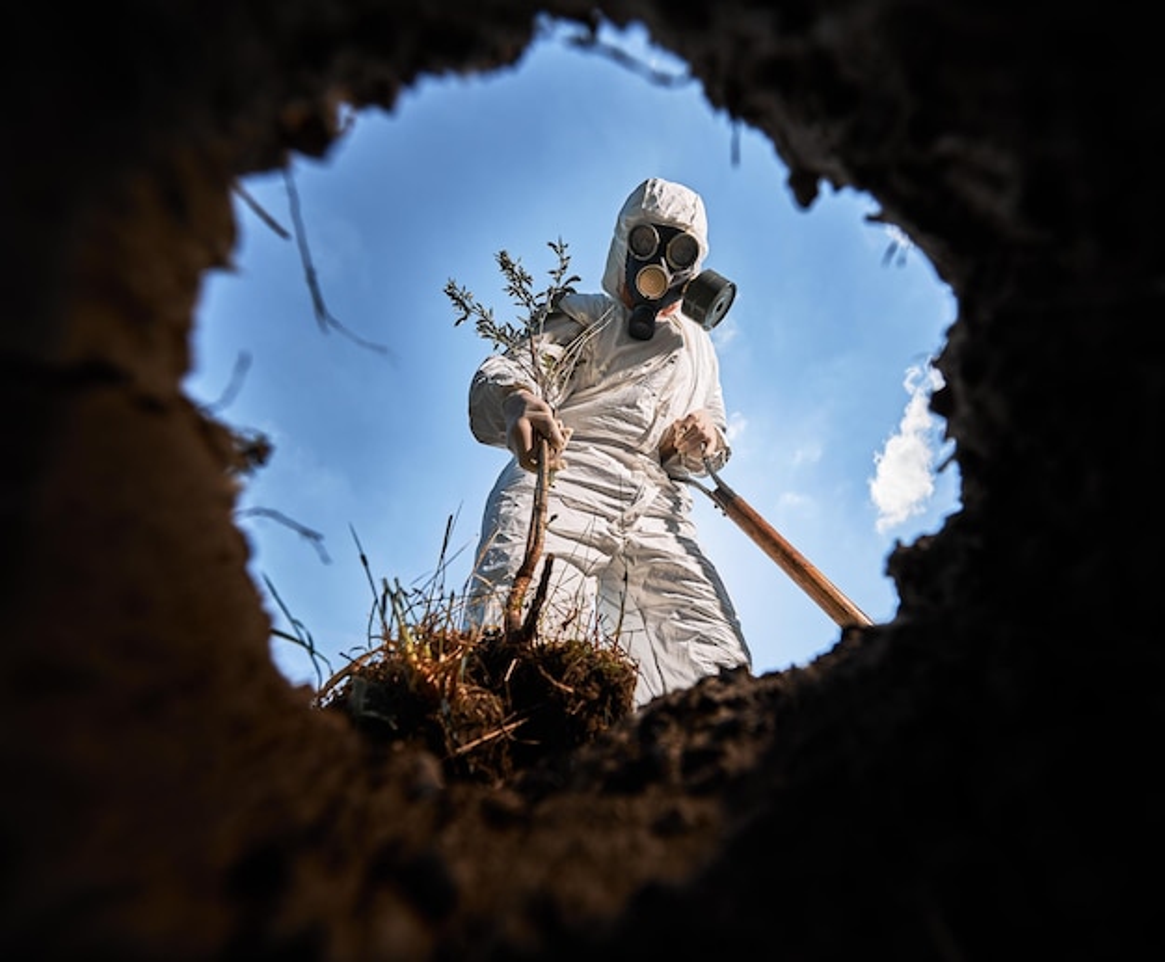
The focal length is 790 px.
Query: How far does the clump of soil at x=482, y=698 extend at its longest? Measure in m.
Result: around 0.37 m
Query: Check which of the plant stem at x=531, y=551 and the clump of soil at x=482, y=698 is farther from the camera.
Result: I think the plant stem.
